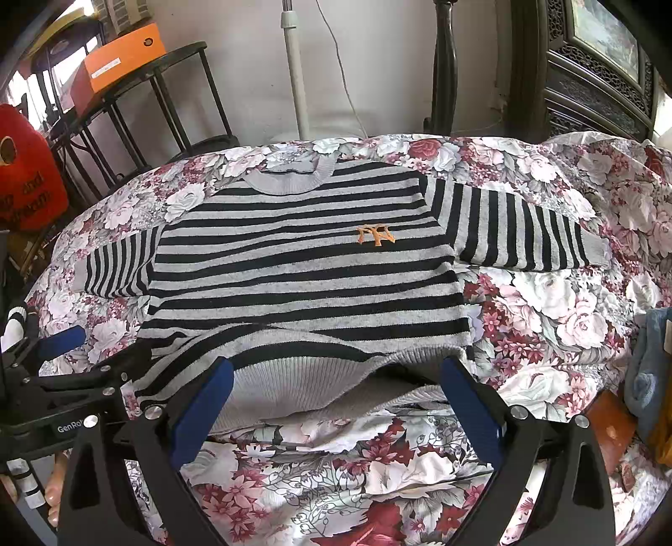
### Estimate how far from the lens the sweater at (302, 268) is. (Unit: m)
0.32

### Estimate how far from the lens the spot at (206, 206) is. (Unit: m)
0.40

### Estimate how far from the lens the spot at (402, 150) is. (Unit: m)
0.40

